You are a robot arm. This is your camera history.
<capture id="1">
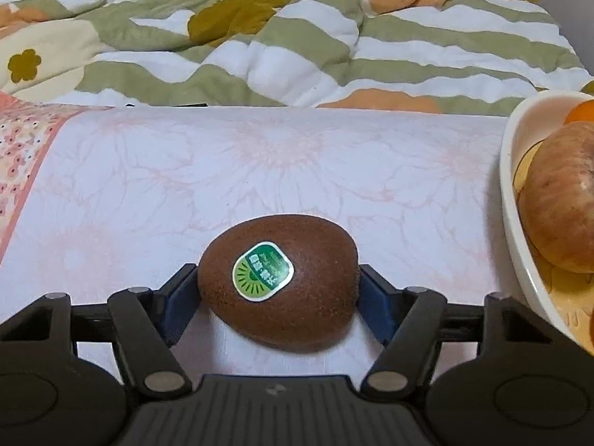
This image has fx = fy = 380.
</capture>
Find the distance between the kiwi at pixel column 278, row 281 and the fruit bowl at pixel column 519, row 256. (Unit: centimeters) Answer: about 10.2 centimetres
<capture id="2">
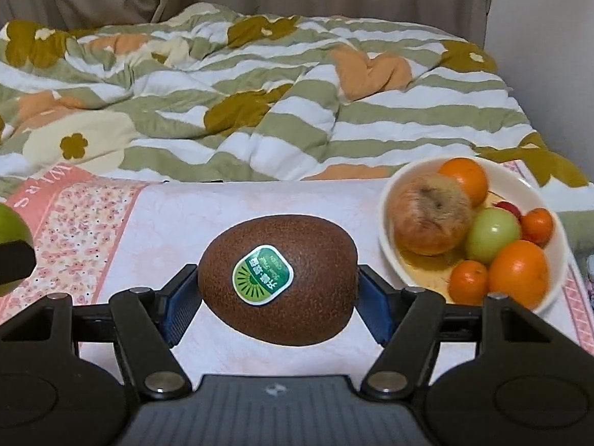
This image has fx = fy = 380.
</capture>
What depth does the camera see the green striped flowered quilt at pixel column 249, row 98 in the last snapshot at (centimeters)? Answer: about 82.7 centimetres
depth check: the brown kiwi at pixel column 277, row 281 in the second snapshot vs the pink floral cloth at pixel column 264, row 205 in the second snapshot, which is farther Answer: the pink floral cloth
